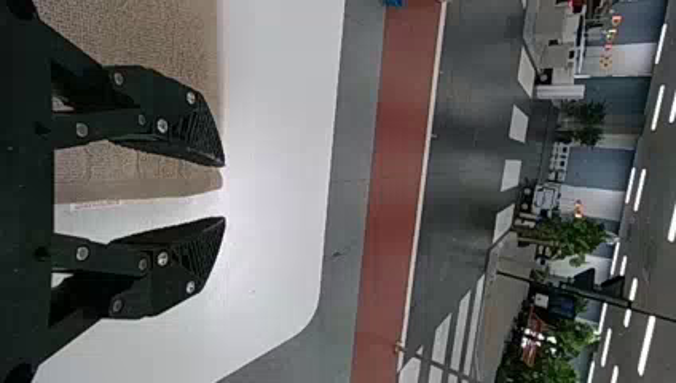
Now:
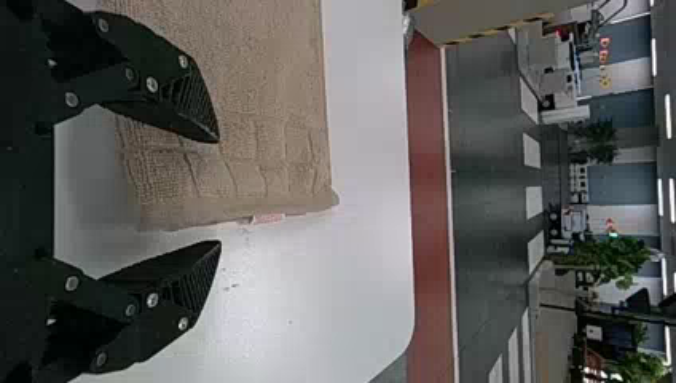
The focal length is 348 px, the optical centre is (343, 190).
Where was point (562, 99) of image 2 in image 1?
[560, 75]
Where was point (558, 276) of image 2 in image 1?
[520, 248]
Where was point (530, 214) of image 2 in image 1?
[504, 186]
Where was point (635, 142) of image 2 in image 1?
[620, 129]
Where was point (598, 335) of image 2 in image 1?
[544, 303]
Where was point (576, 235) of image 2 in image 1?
[544, 211]
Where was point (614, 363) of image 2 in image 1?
[552, 328]
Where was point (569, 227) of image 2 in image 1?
[540, 203]
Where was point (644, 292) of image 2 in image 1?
[592, 272]
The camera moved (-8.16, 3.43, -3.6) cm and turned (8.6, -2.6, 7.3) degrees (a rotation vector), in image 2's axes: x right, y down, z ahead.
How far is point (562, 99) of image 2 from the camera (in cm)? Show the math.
In image 1: (560, 75)
Lens distortion: small
With the camera's turn undone = (560, 75) rotated by (-8.6, 2.6, -7.3) degrees = (559, 101)
Parallax in x = 559 - 562 = -3 px, too small to triangulate
Estimated depth: about 765.0 cm
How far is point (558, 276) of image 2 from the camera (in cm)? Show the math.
In image 1: (520, 248)
Lens distortion: small
With the camera's turn undone = (520, 248) rotated by (-8.6, 2.6, -7.3) degrees = (556, 280)
Parallax in y = 280 - 276 = 4 px, too small to triangulate
Estimated depth: about 765.9 cm
